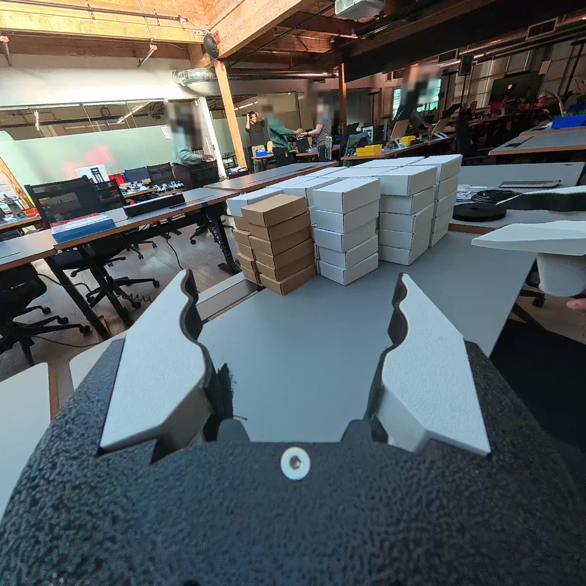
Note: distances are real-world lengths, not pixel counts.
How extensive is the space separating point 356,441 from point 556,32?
27.901 feet

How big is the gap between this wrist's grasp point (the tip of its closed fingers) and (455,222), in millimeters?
1058

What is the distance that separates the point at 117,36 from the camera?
4668 mm

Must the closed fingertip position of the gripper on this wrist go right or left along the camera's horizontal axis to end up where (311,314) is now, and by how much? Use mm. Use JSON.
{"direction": "right", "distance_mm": 48}

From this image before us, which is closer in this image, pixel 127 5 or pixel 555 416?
pixel 555 416

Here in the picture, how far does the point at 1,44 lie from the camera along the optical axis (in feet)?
14.34

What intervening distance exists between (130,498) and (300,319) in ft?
1.97

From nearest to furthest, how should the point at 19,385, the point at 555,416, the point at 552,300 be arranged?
the point at 555,416, the point at 19,385, the point at 552,300

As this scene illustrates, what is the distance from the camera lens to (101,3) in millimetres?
4302

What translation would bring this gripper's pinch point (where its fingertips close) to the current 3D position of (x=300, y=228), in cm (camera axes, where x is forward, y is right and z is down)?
(56.6, 2.1, -17.3)

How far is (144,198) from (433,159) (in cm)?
416.3

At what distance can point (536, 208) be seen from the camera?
227 millimetres

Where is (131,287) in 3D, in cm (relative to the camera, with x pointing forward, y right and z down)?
(268.6, -176.6, -6.2)

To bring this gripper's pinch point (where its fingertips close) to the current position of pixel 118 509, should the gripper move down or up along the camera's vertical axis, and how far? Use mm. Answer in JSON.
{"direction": "down", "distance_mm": 54}

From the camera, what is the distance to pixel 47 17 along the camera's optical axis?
4126 millimetres

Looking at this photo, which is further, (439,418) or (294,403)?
(294,403)

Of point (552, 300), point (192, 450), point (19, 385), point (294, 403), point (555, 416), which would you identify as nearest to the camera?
point (192, 450)

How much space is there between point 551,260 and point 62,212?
309.3 cm

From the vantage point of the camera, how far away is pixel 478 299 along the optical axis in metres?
0.60

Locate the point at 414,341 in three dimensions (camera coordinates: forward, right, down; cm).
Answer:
(8.4, 4.2, 1.7)

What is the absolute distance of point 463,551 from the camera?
4.0 cm

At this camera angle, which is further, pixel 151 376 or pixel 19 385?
pixel 19 385

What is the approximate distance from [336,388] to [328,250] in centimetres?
41.6

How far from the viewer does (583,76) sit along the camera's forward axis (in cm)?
470.7

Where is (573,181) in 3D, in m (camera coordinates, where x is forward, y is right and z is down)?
(1.144, 1.304, -0.520)

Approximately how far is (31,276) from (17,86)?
6.28 m

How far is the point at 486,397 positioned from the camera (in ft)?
0.22
